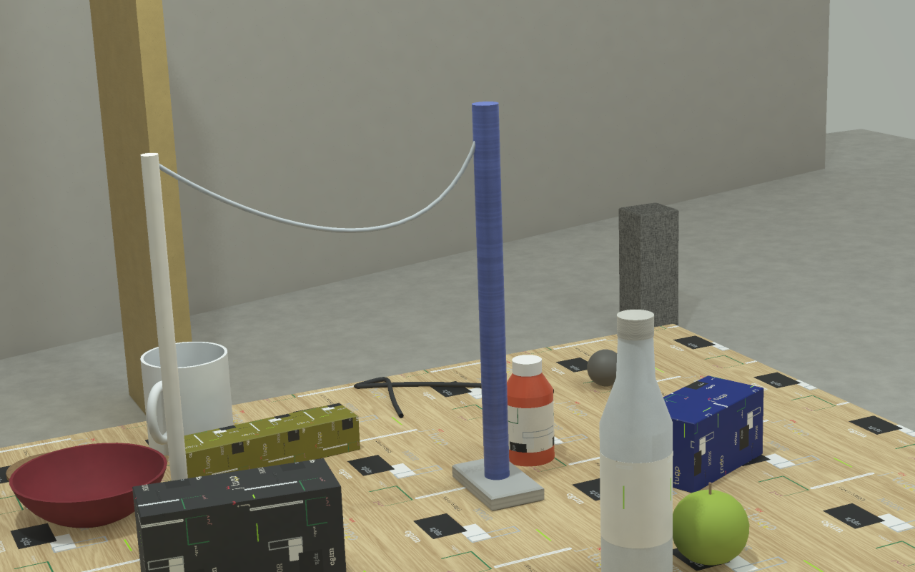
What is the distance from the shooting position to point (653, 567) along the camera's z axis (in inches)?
48.36

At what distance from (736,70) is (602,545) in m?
4.98

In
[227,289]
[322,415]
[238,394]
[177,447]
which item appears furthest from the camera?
[227,289]

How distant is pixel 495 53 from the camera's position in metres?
5.20

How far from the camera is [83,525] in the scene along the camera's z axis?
1.38 metres

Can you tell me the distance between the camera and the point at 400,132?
16.416ft

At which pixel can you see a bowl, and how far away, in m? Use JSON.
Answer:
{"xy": [86, 482], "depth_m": 1.472}

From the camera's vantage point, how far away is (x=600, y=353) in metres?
1.71

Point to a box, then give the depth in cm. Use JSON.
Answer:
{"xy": [713, 430], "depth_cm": 143.1}

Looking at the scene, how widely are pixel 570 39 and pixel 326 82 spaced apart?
3.507 feet

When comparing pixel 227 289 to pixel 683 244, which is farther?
pixel 683 244

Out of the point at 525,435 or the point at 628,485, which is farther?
the point at 525,435

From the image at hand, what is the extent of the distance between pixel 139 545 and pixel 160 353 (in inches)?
6.40

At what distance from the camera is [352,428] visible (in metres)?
1.55

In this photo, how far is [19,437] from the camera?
364.6 centimetres

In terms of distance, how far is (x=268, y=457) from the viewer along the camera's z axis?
1.51m

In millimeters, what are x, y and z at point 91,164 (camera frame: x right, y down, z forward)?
(-1064, -354, 4325)

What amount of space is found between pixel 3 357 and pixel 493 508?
3.16 m

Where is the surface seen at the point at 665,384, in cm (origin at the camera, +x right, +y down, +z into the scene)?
(24.1, 11.4, 172.7)
